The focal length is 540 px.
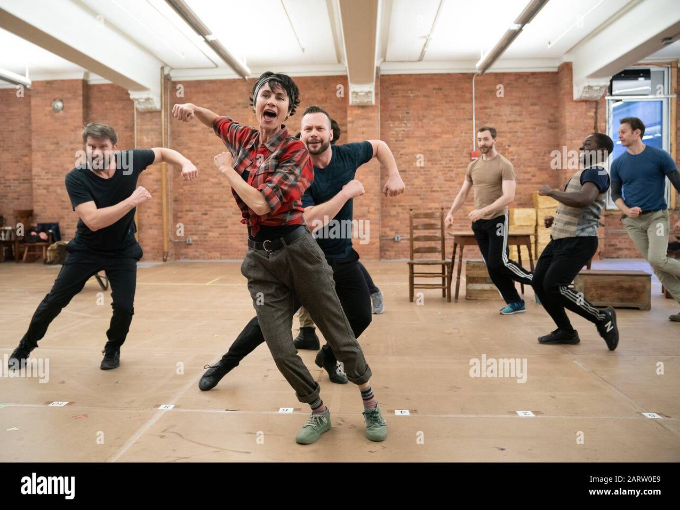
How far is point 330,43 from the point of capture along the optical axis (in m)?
10.6

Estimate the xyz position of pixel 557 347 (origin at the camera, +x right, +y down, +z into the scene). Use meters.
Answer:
(1.71, 0.72, 4.26)

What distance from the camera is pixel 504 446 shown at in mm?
2364

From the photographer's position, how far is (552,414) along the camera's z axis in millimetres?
2762

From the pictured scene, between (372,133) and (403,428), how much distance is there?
32.1 feet

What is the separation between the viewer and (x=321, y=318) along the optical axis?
7.67 ft

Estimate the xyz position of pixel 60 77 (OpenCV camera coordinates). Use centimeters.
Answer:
(-633, -402, 1227)

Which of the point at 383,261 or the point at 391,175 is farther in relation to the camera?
the point at 383,261

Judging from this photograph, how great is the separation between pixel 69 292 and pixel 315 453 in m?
2.17

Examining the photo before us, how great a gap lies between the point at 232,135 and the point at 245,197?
0.48m

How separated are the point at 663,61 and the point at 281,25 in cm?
825

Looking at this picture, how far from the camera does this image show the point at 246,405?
116 inches

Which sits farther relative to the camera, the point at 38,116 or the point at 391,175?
the point at 38,116

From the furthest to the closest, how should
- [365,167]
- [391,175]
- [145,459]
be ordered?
[365,167], [391,175], [145,459]

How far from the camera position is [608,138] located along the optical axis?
3997 mm

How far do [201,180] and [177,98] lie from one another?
1.96 meters

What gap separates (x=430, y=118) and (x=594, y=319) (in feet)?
28.8

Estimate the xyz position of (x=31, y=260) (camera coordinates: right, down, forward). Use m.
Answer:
(-7.09, 0.13, 12.47)

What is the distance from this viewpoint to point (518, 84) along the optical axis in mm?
11955

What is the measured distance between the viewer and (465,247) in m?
12.3

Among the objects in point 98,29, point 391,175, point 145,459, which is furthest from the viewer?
point 98,29

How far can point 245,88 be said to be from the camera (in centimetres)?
1233

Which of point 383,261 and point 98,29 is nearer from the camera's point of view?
point 98,29
